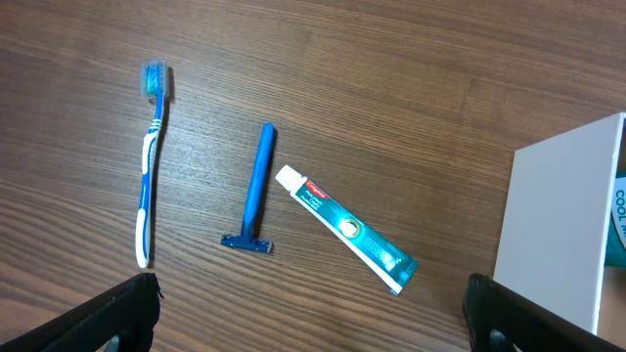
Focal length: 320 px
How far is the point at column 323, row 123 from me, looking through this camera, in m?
~0.298 m
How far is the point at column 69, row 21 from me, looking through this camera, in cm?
~31.0 cm
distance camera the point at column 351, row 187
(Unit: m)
~0.288 m
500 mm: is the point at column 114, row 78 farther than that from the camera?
no
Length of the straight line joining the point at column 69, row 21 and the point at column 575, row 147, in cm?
~45.5 cm
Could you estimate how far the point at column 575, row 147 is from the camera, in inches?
~8.7 in
